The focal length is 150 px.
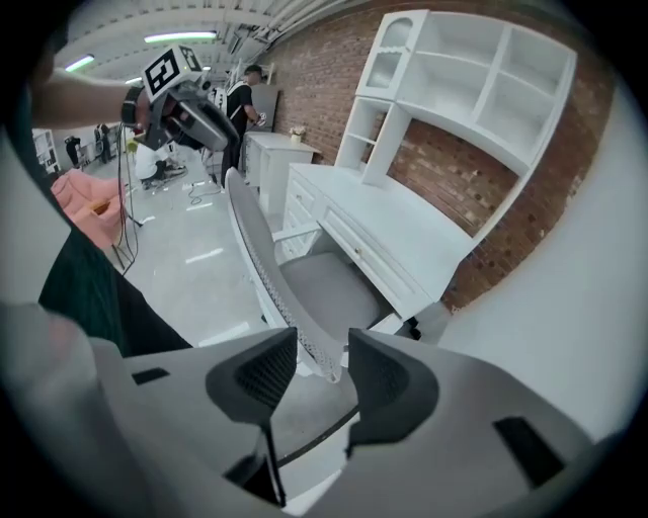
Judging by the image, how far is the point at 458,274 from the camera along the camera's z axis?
815 millimetres

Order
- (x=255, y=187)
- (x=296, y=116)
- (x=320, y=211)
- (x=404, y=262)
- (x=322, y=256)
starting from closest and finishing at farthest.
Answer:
(x=404, y=262)
(x=320, y=211)
(x=322, y=256)
(x=296, y=116)
(x=255, y=187)

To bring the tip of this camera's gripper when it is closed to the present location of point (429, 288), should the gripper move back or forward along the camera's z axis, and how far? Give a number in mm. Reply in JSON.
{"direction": "forward", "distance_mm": 301}

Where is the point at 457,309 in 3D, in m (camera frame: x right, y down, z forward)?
(0.938, 0.386, 0.855)

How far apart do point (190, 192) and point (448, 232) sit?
2.81 metres

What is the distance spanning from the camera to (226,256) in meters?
1.14

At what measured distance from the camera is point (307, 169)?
2.754 ft

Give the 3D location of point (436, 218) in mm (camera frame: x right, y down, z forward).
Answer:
(643, -216, 756)

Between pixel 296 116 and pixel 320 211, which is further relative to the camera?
pixel 296 116

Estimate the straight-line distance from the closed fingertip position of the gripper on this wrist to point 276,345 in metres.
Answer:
0.04

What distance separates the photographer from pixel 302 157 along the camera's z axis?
1370mm

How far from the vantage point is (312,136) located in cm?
150.0

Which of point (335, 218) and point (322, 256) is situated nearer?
point (335, 218)

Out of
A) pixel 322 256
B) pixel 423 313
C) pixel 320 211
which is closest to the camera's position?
pixel 320 211

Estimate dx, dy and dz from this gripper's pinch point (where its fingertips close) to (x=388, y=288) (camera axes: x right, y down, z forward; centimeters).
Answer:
(23.2, 6.9, 41.4)

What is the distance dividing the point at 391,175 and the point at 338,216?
70.9 cm

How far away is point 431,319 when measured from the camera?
100.5 cm

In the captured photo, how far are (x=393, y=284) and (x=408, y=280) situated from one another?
63mm

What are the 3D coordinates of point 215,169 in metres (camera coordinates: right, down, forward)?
(-1.985, -1.538, 2.151)

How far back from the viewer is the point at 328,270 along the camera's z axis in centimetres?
76.1

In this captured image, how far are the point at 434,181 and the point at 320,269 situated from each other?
2.929 feet

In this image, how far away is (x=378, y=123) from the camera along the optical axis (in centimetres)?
90.4

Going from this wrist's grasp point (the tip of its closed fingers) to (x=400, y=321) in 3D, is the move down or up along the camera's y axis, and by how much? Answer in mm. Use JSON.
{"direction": "down", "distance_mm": 195}

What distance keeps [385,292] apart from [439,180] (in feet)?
2.64

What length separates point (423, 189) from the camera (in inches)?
33.70

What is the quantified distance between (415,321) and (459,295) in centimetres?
42.7
